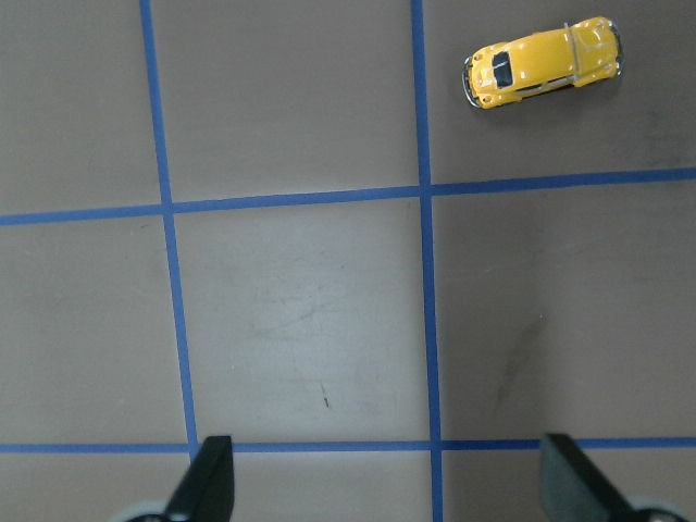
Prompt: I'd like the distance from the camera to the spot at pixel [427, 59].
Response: 0.435 meters from the camera.

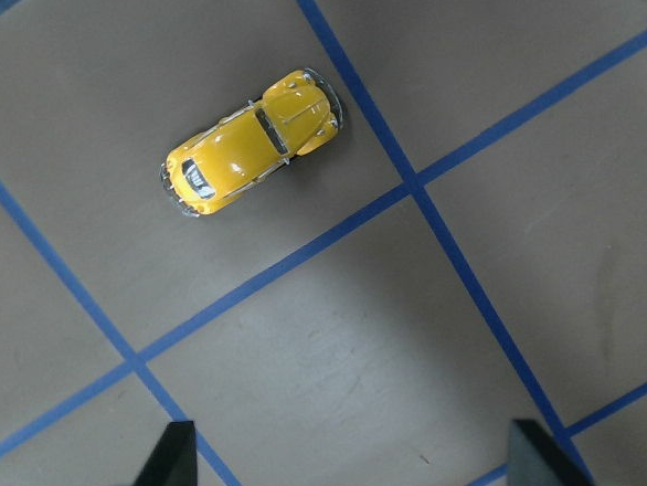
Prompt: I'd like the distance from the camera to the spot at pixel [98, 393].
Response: 0.384 meters from the camera.

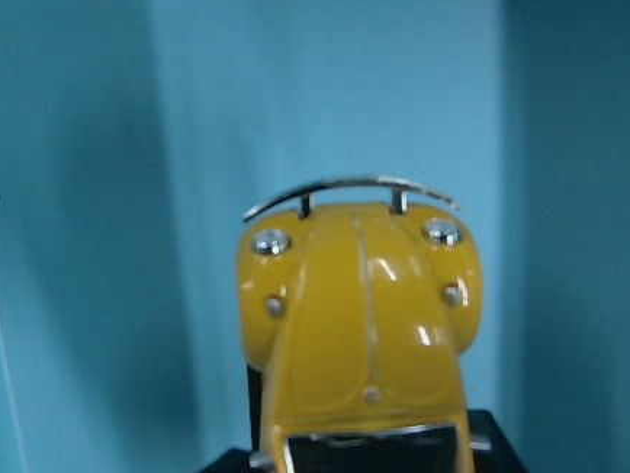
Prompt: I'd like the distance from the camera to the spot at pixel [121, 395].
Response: 0.220 meters from the camera.

